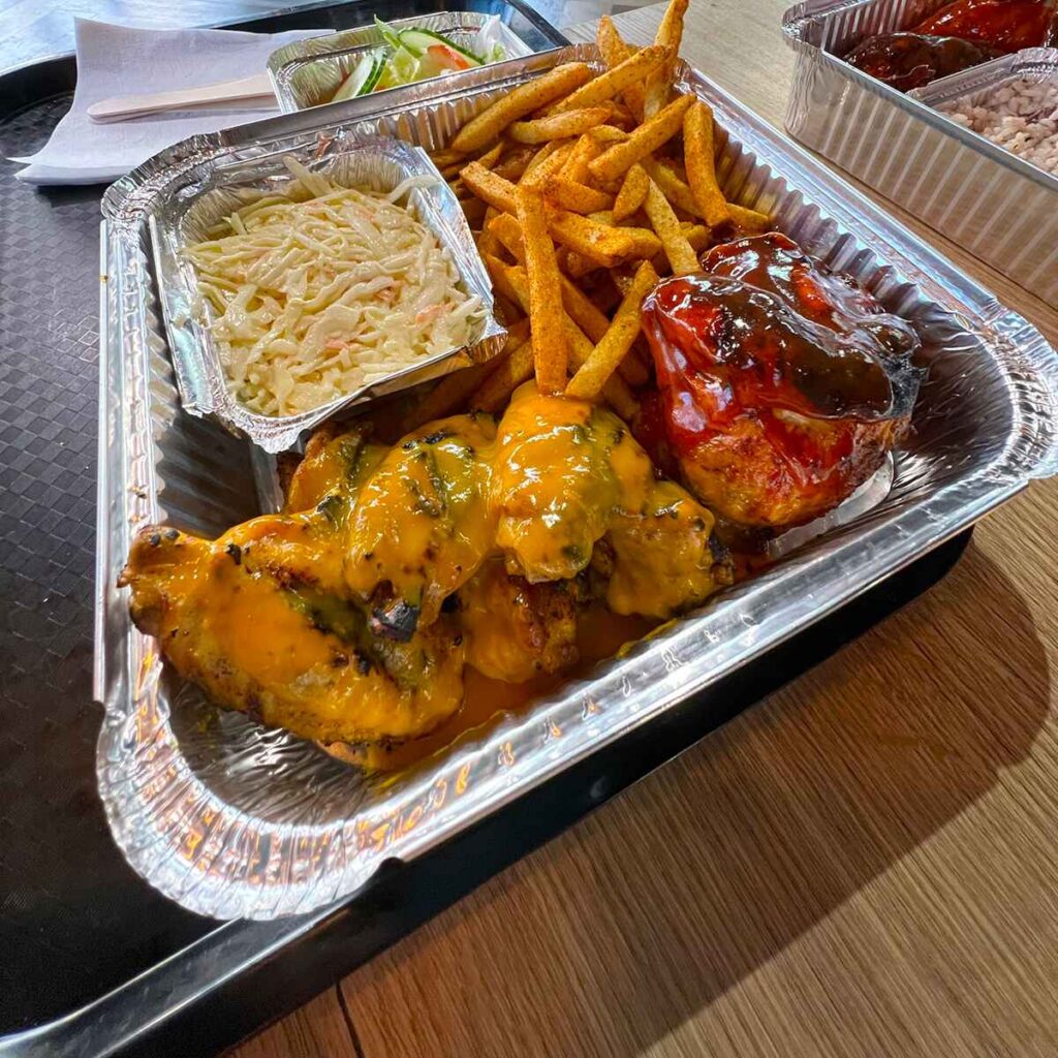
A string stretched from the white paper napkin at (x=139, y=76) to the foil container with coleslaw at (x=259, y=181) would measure 7.0 inches.
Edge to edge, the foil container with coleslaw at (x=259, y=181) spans 3.7 inches.
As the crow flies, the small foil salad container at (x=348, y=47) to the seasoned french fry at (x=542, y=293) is 9.5 inches.
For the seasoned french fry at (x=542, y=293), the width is 0.4 inches.
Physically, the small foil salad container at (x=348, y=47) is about 5.4 inches in length.
